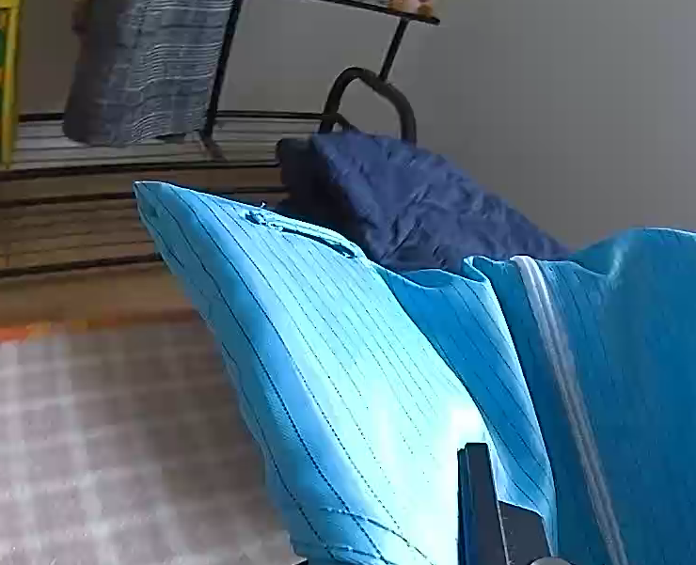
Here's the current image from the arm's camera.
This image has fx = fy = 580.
Prompt: Tell me how far into the scene the large bright blue pinstriped garment at pixel (x=678, y=377) sits, measured from the camera.
(a) 15.8cm (b) 8.7cm (c) 4.7cm
Response: (a)

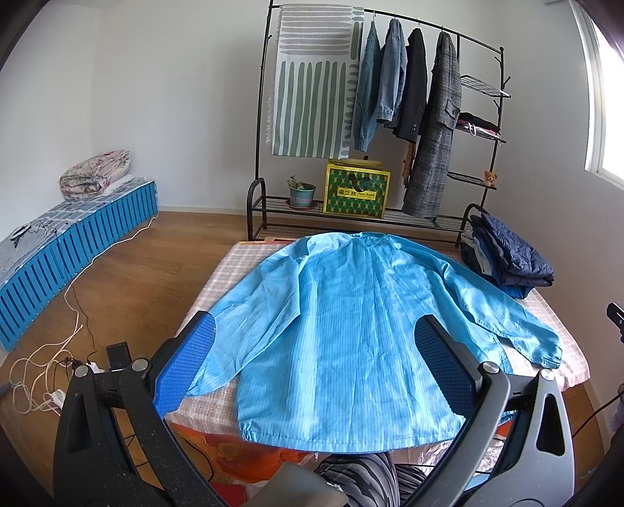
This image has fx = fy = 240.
Prompt: Tell me how far into the scene the black clothes rack at pixel (x=259, y=110) sits, measured from the camera.
(a) 52.2cm (b) 113.6cm (c) 247.5cm
Response: (b)

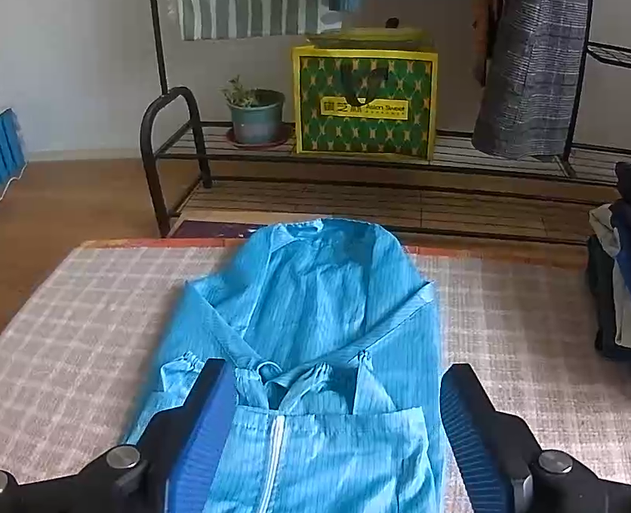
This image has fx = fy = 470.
Prompt: Tell me how far into the scene the potted plant at pixel (x=254, y=112) sits, measured from the camera.
(a) 205.4cm (b) 113.3cm (c) 62.5cm (d) 372.2cm
Response: (b)

